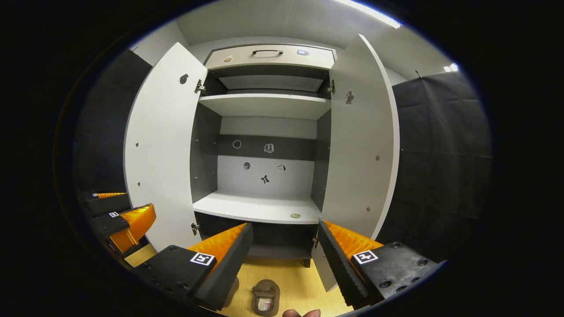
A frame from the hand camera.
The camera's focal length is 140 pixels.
Q1. Say the depth of the shoe cabinet at pixel (260, 207). (Unit: centimeters) Just the number.
A1. 52.3

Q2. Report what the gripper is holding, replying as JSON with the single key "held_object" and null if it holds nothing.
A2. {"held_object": null}

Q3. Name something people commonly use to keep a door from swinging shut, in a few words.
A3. A doorstop

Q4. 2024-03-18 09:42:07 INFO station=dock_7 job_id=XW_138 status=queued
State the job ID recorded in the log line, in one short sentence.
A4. The job ID is XW_138.

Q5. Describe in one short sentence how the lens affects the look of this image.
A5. The wide fisheye lens curves the scene and leaves black, dark corners around a round view.

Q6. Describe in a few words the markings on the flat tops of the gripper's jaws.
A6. Black-and-white square tags

